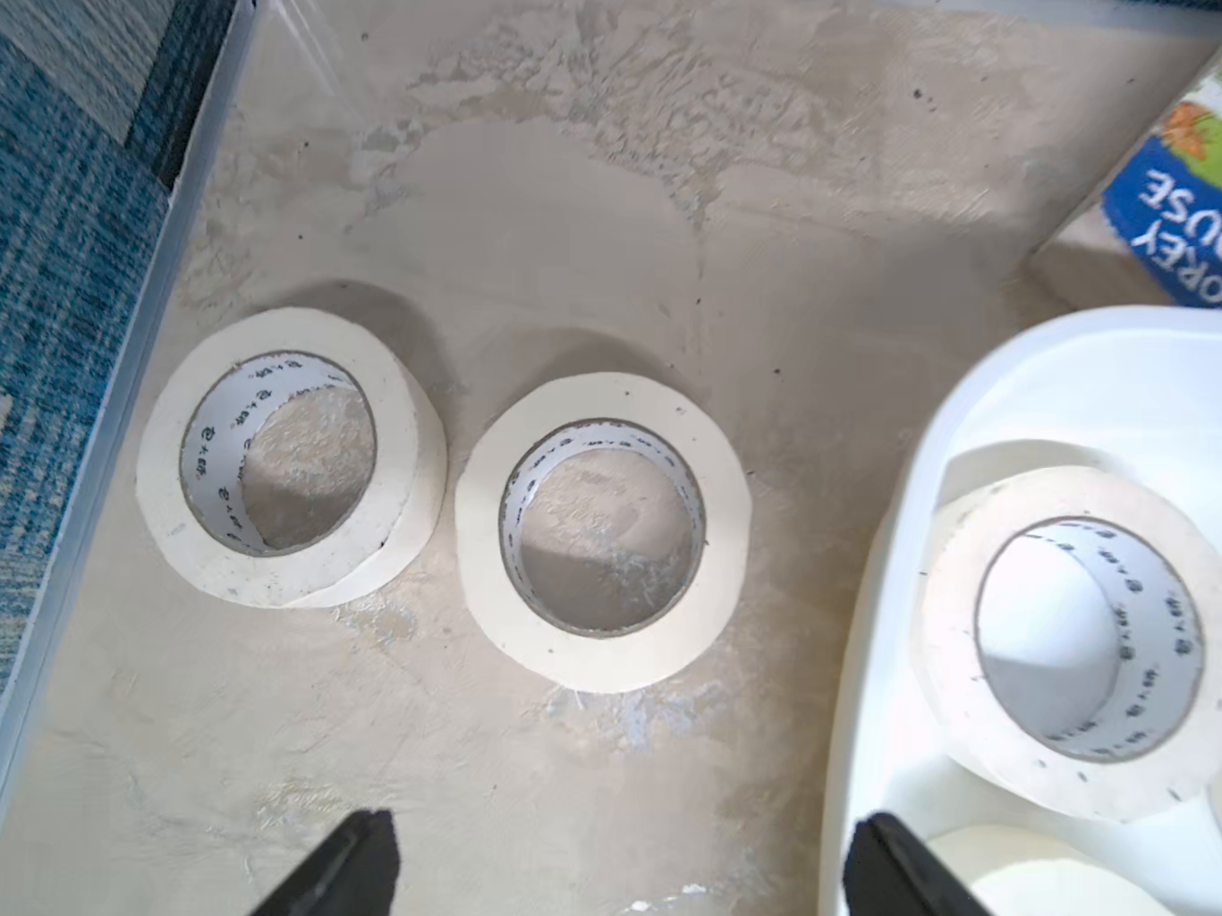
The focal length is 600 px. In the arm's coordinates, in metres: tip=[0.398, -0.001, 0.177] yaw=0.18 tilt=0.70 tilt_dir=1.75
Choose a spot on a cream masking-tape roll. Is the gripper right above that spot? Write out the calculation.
Cream masking-tape roll: at (1105, 743)
Going straight down, the gripper lands at: (639, 729)
Offset right in the image ≈ 0.169 m
Offset up in the image ≈ -0.003 m
Image right, in the arm's axes = (cos(yaw), sin(yaw)) = (cos(0.18), sin(0.18)) = (0.984, 0.179)
Image up, in the arm's axes = (-sin(yaw), cos(yaw)) = (-0.179, 0.984)
Move = offset right × image right + offset up × image up = 0.169 × (0.984, 0.179) + (-0.003) × (-0.179, 0.984) = (0.167, 0.027) m
Goal = tip + move = (0.398, -0.001) + (0.167, 0.027) = (0.565, 0.026) m
Distance to move = √(0.167² + 0.027²) = 0.169 m
Lined up (within 0.02 m)? 0.169 ≥ 0.02, so no
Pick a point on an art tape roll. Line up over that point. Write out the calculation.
Art tape roll: at (282, 355)
Going straight down, the gripper lands at: (639, 729)
Offset right in the image ≈ -0.146 m
Offset up in the image ≈ 0.141 m
Image right, in the arm's axes = (cos(yaw), sin(yaw)) = (cos(0.18), sin(0.18)) = (0.984, 0.179)
Image up, in the arm's axes = (-sin(yaw), cos(yaw)) = (-0.179, 0.984)
Move = offset right × image right + offset up × image up = -0.146 × (0.984, 0.179) + 0.141 × (-0.179, 0.984) = (-0.169, 0.113) m
Goal = tip + move = (0.398, -0.001) + (-0.169, 0.113) = (0.229, 0.112) m
Distance to move = √((-0.169)² + 0.113²) = 0.203 m
Lined up already (within 0.02 m)? 0.203 ≥ 0.02, so no
